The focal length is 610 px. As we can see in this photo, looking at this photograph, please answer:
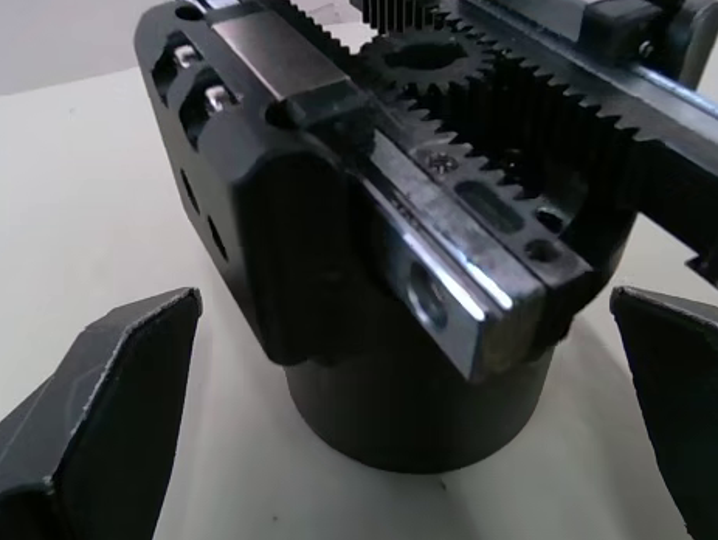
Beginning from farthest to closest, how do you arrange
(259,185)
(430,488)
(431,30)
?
(430,488), (431,30), (259,185)

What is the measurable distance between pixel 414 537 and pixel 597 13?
77 millimetres

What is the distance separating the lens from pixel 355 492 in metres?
0.10

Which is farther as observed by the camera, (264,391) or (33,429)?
(264,391)

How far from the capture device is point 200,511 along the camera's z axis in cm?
10.0

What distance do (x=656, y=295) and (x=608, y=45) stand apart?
41 millimetres

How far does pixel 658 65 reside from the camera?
0.07 meters

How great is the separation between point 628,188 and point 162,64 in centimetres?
5.6

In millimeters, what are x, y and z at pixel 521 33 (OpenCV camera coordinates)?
(20, -29, 74)

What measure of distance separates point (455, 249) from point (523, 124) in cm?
2.6

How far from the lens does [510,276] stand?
0.172 ft

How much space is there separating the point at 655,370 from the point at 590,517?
26 millimetres

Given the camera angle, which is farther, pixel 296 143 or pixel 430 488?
pixel 430 488

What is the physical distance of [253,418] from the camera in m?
0.11

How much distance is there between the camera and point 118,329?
76 mm

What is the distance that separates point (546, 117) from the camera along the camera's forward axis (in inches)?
2.70

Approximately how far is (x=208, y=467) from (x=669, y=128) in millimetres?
86

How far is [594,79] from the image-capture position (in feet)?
0.22

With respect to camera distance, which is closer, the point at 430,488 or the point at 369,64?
the point at 369,64

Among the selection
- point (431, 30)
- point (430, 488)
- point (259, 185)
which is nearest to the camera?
point (259, 185)

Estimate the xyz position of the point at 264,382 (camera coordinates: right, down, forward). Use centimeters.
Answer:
(-1.8, 2.1, 11.6)

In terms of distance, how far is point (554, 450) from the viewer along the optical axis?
0.339 feet

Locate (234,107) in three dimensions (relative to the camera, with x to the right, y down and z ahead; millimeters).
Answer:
(-13, -16, 62)
